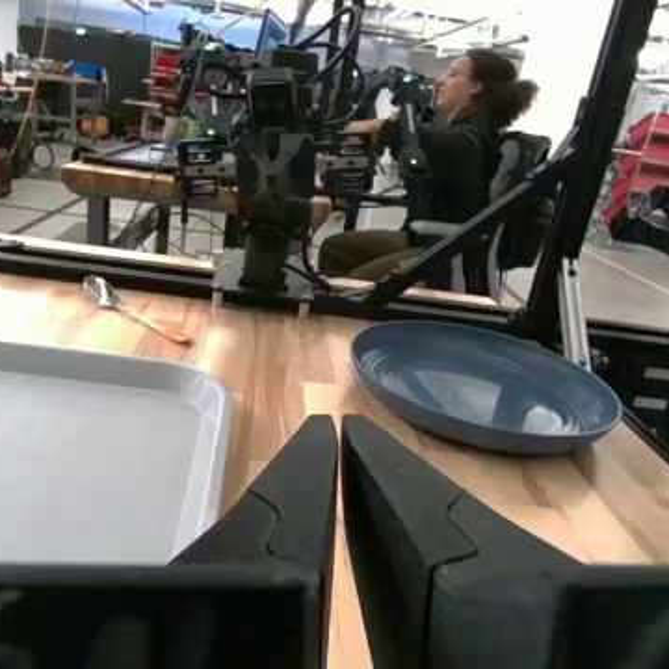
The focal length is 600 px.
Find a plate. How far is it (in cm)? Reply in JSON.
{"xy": [480, 387], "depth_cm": 62.4}
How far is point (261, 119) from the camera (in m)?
0.59
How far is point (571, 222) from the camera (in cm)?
74.0
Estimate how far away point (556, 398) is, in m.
0.61
